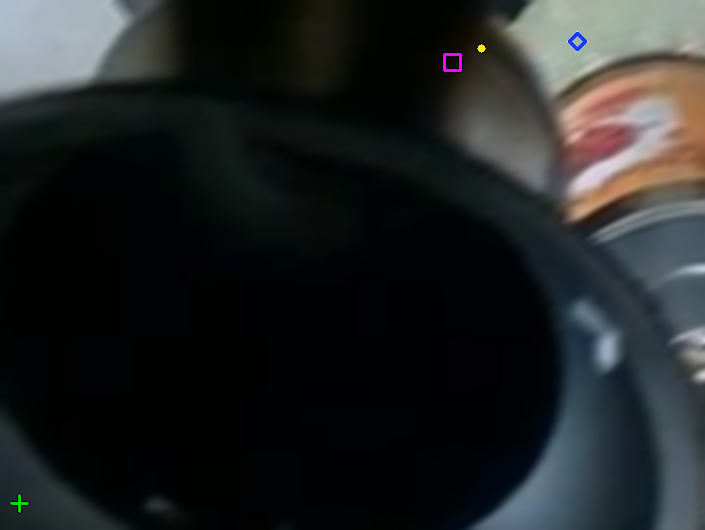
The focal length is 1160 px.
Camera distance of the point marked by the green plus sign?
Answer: 8.2 cm.
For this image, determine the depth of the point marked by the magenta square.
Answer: 7.1 cm.
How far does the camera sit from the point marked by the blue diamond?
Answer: 28.5 cm.
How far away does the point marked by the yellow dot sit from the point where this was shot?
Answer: 7.6 cm.
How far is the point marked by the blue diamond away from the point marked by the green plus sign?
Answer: 22.9 cm.
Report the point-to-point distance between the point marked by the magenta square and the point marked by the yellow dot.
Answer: 0.6 cm.
